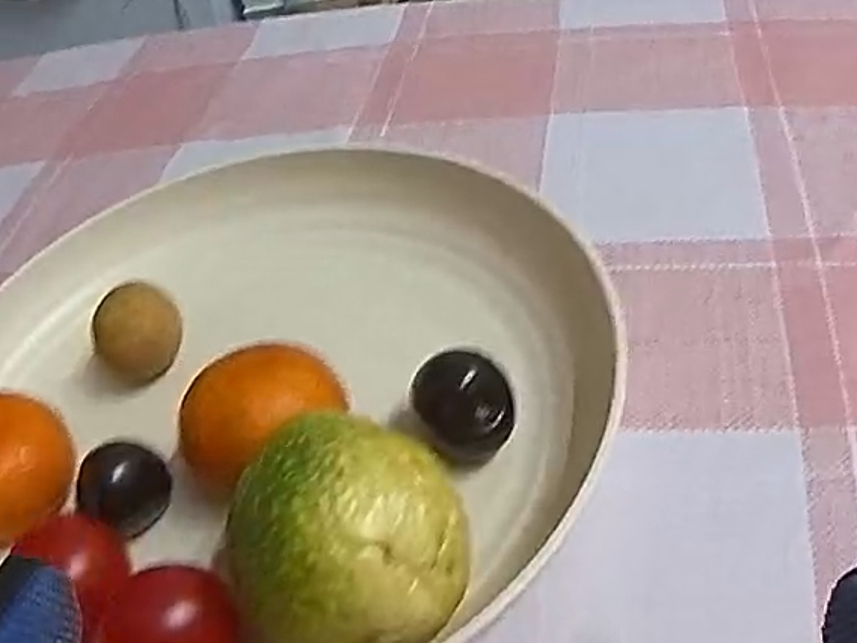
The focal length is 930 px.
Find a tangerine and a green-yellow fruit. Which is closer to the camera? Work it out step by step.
Tangerine: pixel (2, 458), depth ≈ 22.1 cm
Green-yellow fruit: pixel (346, 532), depth ≈ 16.8 cm
Comparison: 16.8 < 22.1
Closer to the camera: green-yellow fruit
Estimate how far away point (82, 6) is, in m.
1.530
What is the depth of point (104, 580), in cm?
19.6
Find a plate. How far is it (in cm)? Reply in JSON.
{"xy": [379, 260], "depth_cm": 29.1}
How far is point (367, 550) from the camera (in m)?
0.167
